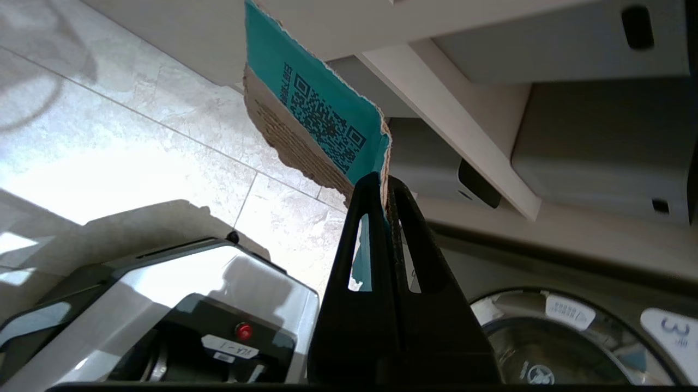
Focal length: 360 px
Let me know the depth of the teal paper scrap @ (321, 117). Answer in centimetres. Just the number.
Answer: 12.3
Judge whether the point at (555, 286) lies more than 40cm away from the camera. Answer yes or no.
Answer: yes
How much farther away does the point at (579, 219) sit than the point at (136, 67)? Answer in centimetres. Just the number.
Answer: 18.7
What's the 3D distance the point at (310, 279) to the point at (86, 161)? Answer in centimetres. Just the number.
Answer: 61.6
